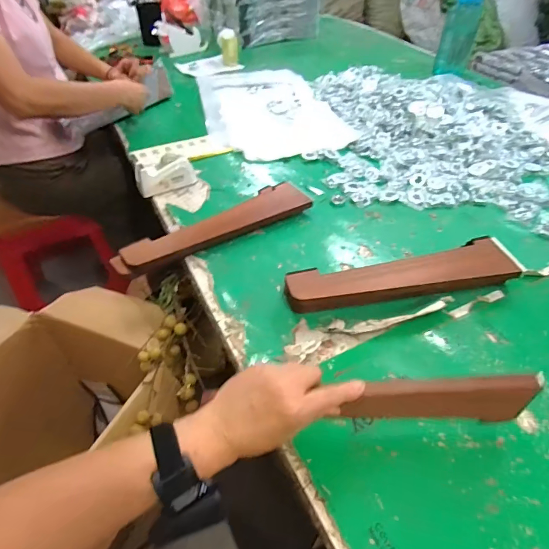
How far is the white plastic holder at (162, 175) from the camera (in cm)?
80.8
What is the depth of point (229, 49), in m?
1.327
